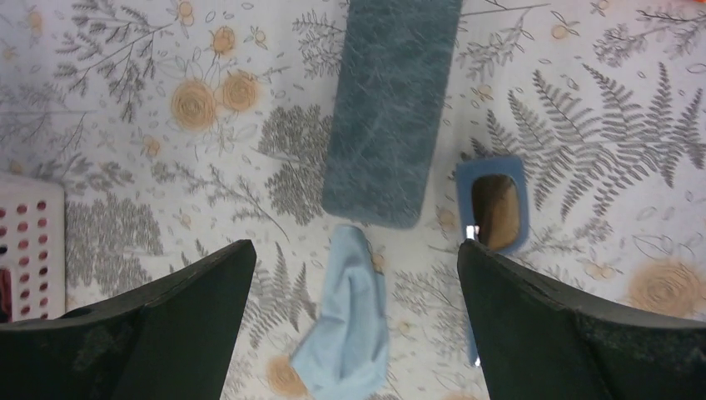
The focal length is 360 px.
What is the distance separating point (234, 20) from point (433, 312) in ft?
0.870

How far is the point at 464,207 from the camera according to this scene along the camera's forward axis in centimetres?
23.0

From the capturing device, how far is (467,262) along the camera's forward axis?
0.137 metres

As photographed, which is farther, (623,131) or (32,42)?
(32,42)

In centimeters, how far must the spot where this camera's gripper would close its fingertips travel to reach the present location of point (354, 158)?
9.4

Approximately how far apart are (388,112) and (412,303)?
146mm

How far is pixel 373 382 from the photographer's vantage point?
294 millimetres

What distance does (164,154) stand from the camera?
0.294 meters

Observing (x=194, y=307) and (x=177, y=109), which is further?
(x=177, y=109)

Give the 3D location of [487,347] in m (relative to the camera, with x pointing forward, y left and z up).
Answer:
(0.117, -0.043, -0.047)

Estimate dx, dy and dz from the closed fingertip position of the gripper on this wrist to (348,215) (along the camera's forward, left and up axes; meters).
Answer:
(0.091, 0.005, 0.011)

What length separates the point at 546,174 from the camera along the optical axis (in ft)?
0.798

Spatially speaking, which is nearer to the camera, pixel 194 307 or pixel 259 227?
pixel 194 307

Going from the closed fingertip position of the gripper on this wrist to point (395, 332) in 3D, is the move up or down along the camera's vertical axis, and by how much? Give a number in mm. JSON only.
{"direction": "down", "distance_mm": 83}

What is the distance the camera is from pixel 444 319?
274 millimetres

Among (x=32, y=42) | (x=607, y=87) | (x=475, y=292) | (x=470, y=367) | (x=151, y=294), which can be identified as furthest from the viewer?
(x=32, y=42)

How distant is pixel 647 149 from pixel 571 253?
0.082 metres

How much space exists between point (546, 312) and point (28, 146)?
41.8 cm

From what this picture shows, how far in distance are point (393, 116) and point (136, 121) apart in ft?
0.710

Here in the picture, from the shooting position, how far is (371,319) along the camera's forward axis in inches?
10.54

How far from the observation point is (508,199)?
232 mm

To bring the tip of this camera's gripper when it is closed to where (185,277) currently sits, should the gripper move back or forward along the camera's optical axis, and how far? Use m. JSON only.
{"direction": "back", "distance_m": 0.049}

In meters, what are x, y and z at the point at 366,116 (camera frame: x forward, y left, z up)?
(0.224, -0.006, 0.055)

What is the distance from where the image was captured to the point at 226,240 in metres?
0.297

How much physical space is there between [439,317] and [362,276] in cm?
6.8

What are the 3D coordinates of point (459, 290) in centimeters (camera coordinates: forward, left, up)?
(26.8, -7.7, -6.4)

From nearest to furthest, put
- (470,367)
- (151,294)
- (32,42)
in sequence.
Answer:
(151,294), (470,367), (32,42)
